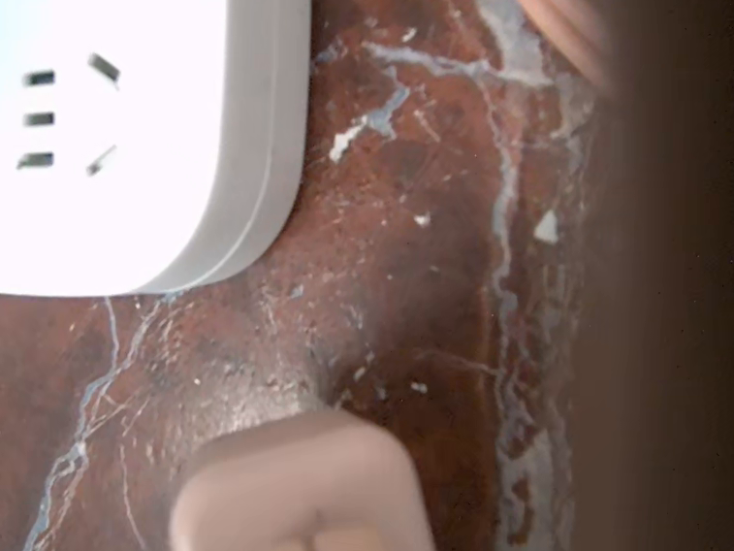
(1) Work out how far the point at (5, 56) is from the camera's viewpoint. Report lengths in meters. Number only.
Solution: 0.106
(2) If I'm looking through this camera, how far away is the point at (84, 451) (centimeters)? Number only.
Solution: 14.5
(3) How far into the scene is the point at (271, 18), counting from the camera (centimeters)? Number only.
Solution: 10.0
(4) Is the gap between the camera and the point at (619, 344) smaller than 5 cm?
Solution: no
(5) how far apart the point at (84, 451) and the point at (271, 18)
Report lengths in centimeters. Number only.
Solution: 9.9
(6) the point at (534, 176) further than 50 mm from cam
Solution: yes
